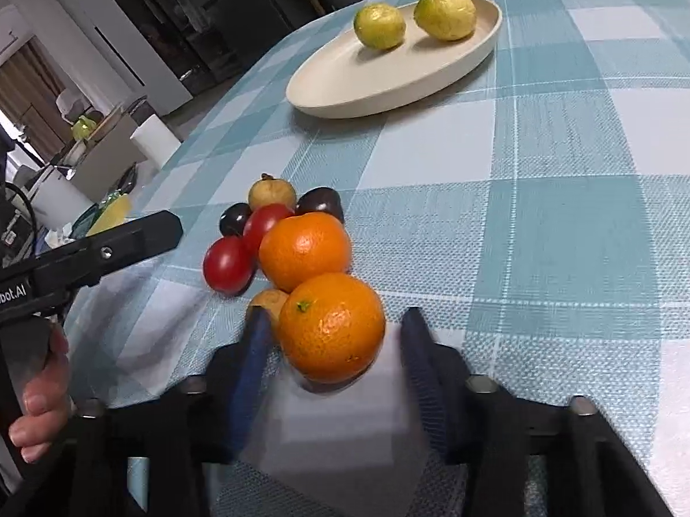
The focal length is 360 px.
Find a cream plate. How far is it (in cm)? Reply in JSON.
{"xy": [347, 80], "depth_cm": 30.7}
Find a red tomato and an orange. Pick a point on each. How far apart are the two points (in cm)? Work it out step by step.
Red tomato: pixel (229, 268), depth: about 18.0 cm
Orange: pixel (331, 322), depth: about 11.2 cm
Difference in the image plane: about 5.5 cm
Depth difference = 18.0 - 11.2 = 6.8 cm
Distance = sqrt(difference in the image plane^2 + depth difference^2) = sqrt(5.5^2 + 6.8^2) = 8.7 cm
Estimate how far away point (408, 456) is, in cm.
9.8
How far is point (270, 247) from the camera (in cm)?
14.8
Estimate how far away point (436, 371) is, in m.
0.09
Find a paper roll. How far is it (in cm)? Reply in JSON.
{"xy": [151, 137], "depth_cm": 63.2}
